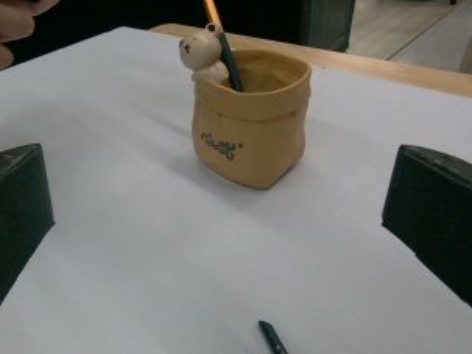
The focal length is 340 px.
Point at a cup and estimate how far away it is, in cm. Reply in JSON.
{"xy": [251, 127], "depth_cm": 21.1}
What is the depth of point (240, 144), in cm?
22.2
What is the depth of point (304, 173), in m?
0.252
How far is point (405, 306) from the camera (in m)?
0.165
